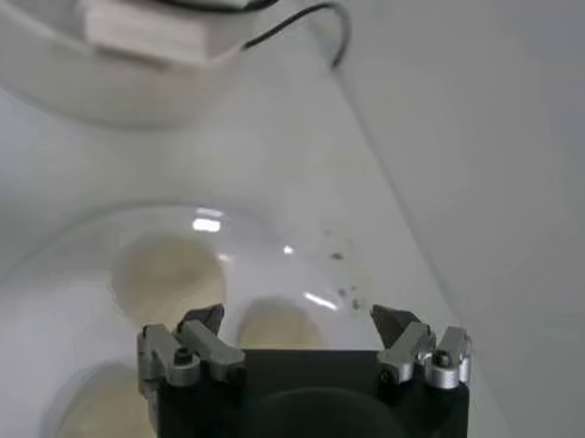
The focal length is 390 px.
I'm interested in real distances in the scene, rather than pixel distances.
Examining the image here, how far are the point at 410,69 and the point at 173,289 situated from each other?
425mm

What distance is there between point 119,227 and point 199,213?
2.62 inches

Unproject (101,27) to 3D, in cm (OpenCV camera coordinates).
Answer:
(-11.8, -11.8, 23.6)

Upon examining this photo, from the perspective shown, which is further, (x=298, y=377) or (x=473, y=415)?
(x=473, y=415)

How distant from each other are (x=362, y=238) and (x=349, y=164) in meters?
0.099

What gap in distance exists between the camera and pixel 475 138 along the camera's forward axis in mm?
466

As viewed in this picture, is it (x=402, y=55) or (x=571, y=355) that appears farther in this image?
(x=402, y=55)

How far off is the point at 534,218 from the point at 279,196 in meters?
0.272

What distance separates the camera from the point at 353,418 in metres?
0.126

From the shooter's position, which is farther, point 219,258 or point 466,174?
point 466,174

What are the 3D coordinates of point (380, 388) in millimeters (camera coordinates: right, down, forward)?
(33, 63, 146)

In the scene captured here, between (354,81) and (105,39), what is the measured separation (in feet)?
1.315

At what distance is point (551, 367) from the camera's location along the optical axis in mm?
419

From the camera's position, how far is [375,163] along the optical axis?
517 mm

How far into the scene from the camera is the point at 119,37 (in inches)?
9.52

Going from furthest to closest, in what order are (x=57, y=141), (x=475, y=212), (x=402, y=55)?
(x=402, y=55) → (x=475, y=212) → (x=57, y=141)

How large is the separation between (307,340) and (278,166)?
19.0cm

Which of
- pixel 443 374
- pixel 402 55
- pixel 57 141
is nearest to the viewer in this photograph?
pixel 443 374

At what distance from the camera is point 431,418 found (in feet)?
0.437

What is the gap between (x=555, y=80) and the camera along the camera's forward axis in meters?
0.392

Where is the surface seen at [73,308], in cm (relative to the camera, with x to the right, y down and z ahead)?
(-15.5, 6.4, 27.0)

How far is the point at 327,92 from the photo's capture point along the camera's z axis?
531mm

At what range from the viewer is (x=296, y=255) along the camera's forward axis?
39.0cm
